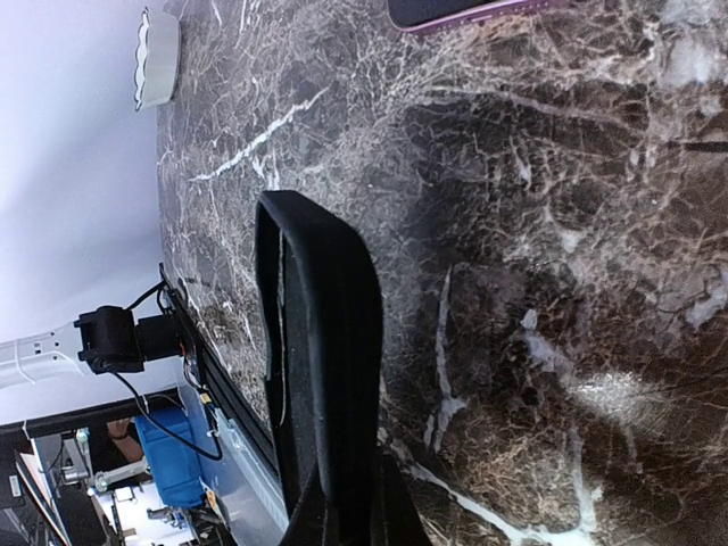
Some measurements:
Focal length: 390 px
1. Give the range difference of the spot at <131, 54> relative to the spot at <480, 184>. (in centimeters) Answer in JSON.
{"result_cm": 41.9}
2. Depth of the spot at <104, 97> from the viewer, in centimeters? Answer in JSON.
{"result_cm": 52.4}
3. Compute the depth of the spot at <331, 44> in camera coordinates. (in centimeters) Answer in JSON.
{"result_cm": 14.9}
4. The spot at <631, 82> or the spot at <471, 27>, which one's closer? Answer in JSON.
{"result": "spot at <631, 82>"}
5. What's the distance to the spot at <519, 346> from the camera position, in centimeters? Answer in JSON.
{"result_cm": 10.1}
